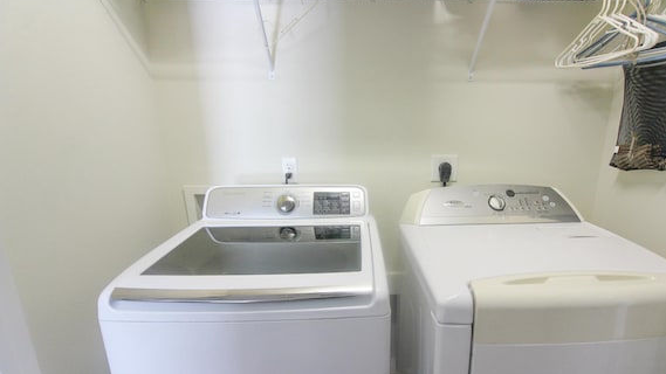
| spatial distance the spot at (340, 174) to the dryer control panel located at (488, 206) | 2 feet. |
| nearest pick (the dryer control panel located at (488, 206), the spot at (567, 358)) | The spot at (567, 358). |
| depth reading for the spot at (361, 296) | 3 feet. |
